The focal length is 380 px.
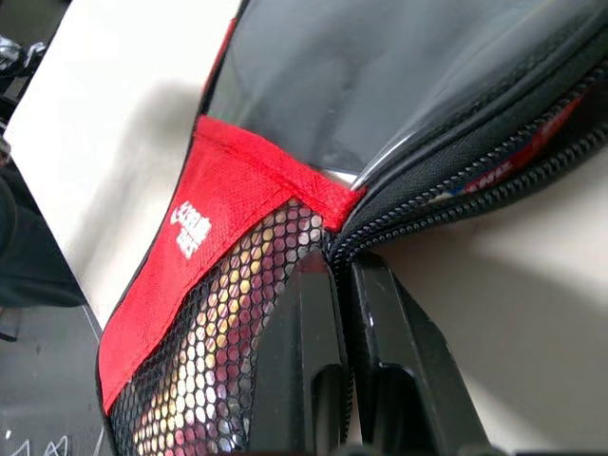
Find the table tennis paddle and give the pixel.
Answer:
(518, 157)

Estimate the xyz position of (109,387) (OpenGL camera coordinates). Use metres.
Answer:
(-0.077, -0.065, -0.152)

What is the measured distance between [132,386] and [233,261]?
0.068m

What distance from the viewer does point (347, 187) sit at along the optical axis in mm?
96

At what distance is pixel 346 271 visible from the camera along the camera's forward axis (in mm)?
86

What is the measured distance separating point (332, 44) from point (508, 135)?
0.237 ft

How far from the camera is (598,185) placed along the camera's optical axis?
0.085 m

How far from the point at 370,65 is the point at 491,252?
6.5cm

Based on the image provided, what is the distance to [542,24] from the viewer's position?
7.3cm

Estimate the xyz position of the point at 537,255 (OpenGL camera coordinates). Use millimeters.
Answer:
(57, -6, -89)

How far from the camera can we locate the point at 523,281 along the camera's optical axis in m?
0.090

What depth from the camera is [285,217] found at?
0.103 metres

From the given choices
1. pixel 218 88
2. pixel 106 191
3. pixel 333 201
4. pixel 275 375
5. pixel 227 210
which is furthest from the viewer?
pixel 106 191

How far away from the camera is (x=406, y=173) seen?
0.076 m

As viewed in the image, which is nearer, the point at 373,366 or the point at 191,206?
the point at 373,366

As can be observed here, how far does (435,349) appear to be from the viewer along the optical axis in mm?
65

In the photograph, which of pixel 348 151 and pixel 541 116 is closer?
pixel 541 116
